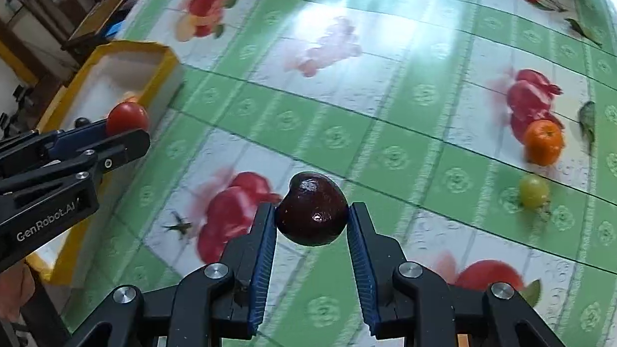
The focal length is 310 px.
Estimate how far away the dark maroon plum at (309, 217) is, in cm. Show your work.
Real size ≈ 2.8 cm
Edge pixels: (297, 243), (329, 179)
Size in the image = √((329 - 297)² + (243 - 179)²) = 72 px
Depth = focal length × real size / size in the image = 310 × 2.8 / 72 = 12.1 cm
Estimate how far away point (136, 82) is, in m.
0.355
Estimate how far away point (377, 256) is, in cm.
8.6
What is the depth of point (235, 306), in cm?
6.9
